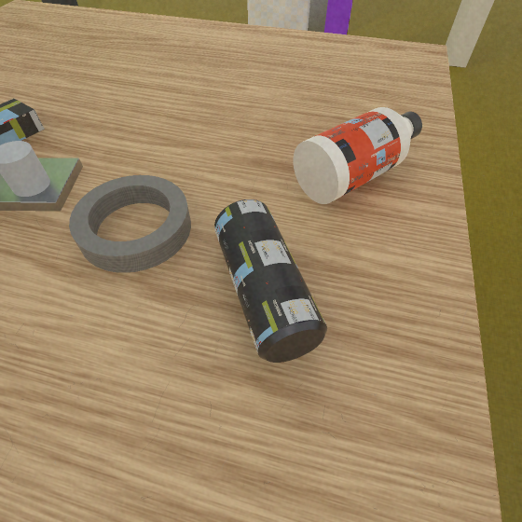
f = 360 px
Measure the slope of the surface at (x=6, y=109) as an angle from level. 0°.
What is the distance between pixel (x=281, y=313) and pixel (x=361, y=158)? 18.9 centimeters.
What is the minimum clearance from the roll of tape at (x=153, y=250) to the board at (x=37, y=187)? 3.4 centimeters.
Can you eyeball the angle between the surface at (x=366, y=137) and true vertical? 63°.
